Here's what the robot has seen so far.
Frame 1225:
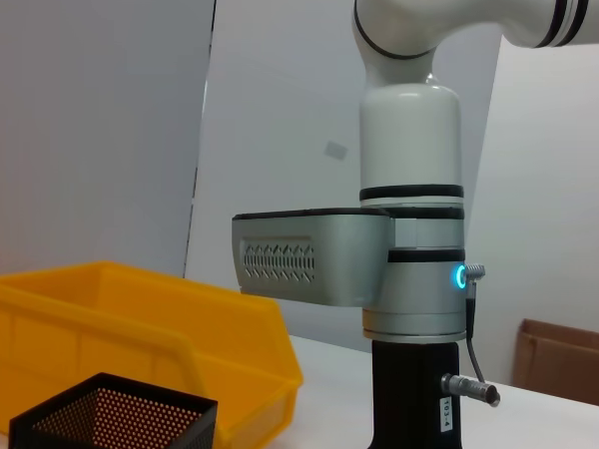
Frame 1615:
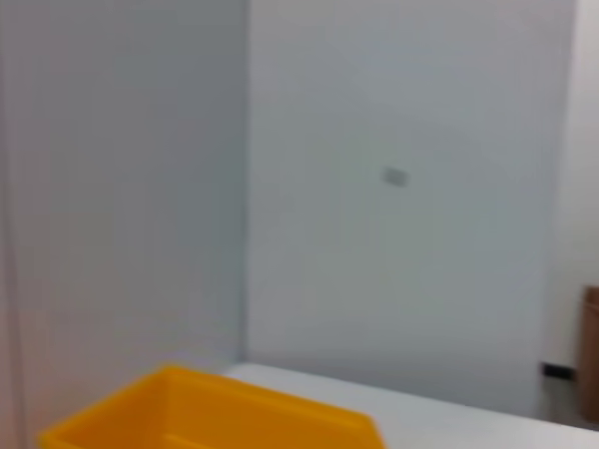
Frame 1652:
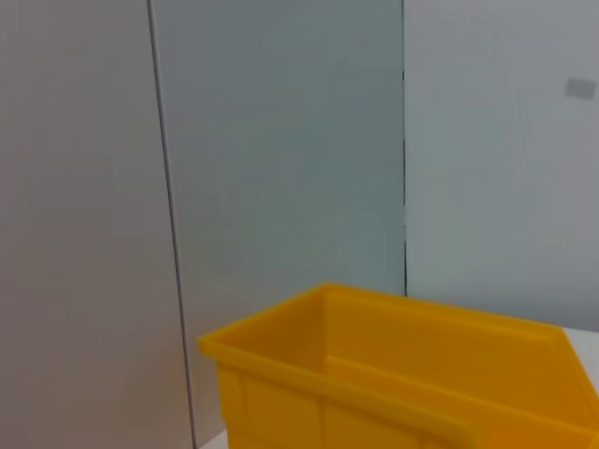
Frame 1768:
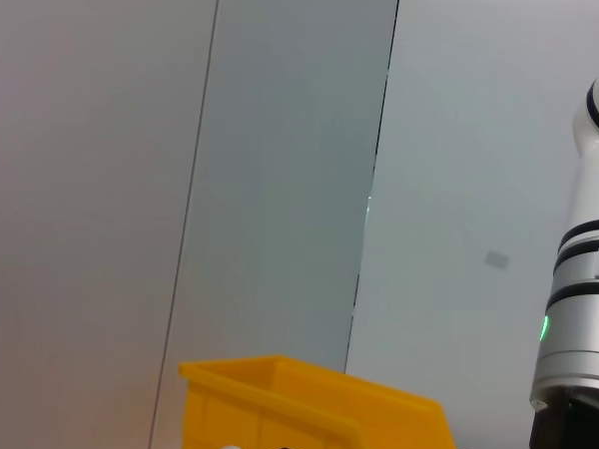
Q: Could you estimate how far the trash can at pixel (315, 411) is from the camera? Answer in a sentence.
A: It's about 0.442 m away.
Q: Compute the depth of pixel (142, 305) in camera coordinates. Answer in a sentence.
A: The camera is 0.562 m from pixel (142, 305).
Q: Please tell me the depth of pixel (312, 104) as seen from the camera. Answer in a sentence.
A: I'd estimate 0.782 m.
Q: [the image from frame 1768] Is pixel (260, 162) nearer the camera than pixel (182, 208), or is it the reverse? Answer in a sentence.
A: The closer one is pixel (182, 208).
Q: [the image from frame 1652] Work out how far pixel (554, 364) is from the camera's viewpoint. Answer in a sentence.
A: The camera is 0.382 m from pixel (554, 364).
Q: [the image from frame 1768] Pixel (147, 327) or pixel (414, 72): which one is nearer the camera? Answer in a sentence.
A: That's pixel (147, 327).
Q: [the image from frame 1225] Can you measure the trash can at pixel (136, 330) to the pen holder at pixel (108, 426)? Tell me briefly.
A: Straight line: 0.080 m.
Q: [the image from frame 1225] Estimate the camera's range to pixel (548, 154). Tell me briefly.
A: About 2.334 m.
